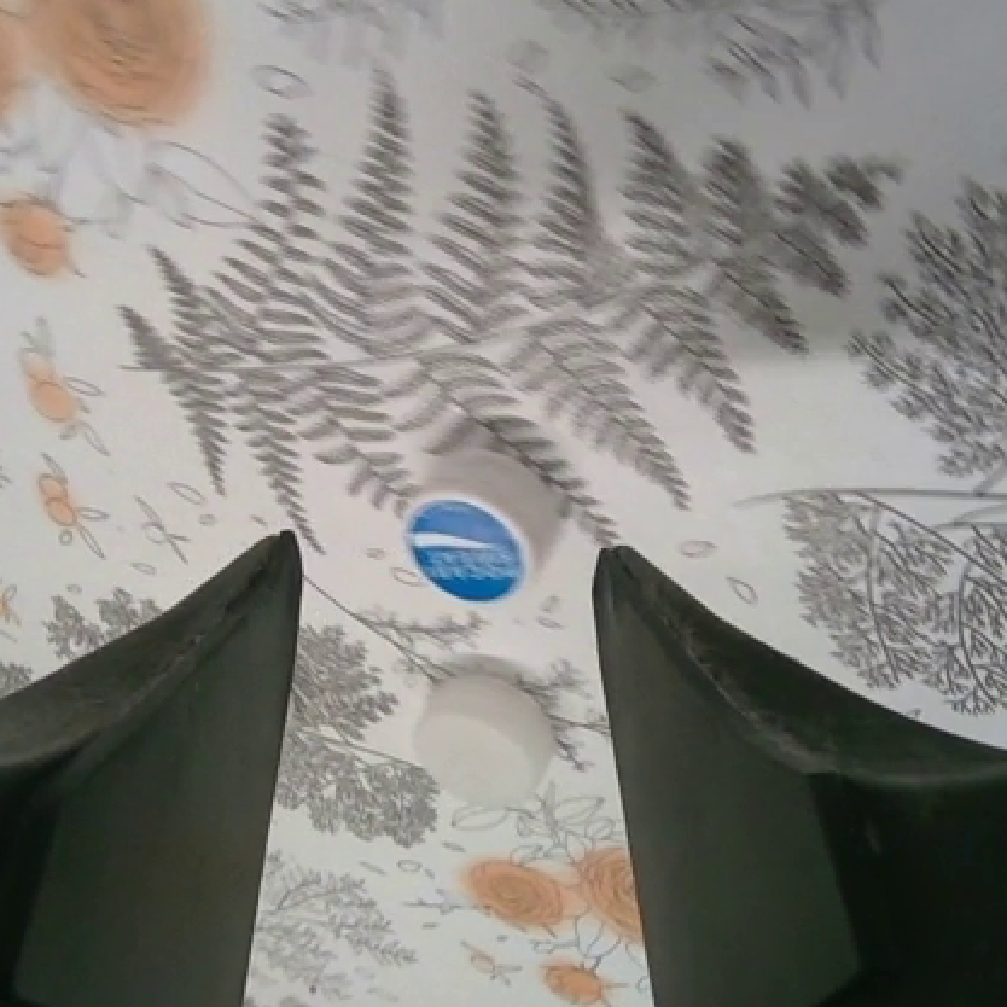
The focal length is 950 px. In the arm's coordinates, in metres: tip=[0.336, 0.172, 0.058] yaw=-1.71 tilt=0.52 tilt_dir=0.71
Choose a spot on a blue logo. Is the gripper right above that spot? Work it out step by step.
Blue logo: at (469, 546)
Going straight down, the gripper lands at: (537, 430)
Gap right in the image ~ -0.008 m
Gap up in the image ~ -0.021 m
Image right, in the arm's axes = (cos(yaw), sin(yaw)) = (cos(-1.71), sin(-1.71)) = (-0.139, -0.990)
Image up, in the arm's axes = (-sin(yaw), cos(yaw)) = (0.990, -0.139)
Move = gap right * image right + gap up * image up = -0.008 * (-0.139, -0.990) + (-0.021) * (0.990, -0.139) = (-0.020, 0.011) m
New position = tip + move = (0.336, 0.172) + (-0.020, 0.011) = (0.316, 0.183) m
Length of the move = sqrt((-0.020)**2 + 0.011**2) = 0.023 m
Lined up (within 0.02 m)? 0.023 >= 0.02, so no
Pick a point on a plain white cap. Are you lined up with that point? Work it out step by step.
Plain white cap: at (481, 728)
Going straight down, the gripper lands at: (537, 430)
Gap right in the image ~ -0.006 m
Gap up in the image ~ -0.075 m
Image right, in the arm's axes = (cos(yaw), sin(yaw)) = (cos(-1.71), sin(-1.71)) = (-0.139, -0.990)
Image up, in the arm's axes = (-sin(yaw), cos(yaw)) = (0.990, -0.139)
Move = gap right * image right + gap up * image up = -0.006 * (-0.139, -0.990) + (-0.075) * (0.990, -0.139) = (-0.073, 0.016) m
New position = tip + move = (0.336, 0.172) + (-0.073, 0.016) = (0.263, 0.188) m
Length of the move = sqrt((-0.073)**2 + 0.016**2) = 0.075 m
Lined up (within 0.02 m)? 0.075 >= 0.02, so no
